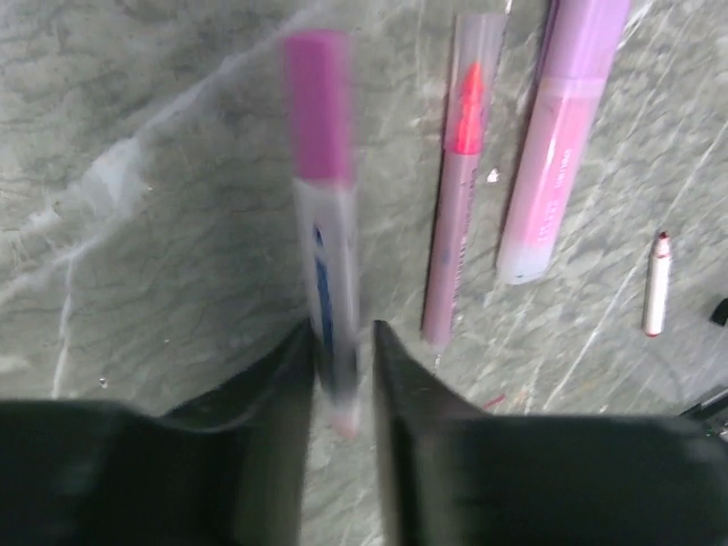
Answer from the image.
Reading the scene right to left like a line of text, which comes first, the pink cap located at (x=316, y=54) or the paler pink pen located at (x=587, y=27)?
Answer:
The paler pink pen
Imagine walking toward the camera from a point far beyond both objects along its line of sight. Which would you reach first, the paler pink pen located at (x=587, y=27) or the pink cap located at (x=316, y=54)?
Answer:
The paler pink pen
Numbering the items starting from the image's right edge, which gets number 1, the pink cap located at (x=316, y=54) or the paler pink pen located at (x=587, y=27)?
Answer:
The paler pink pen
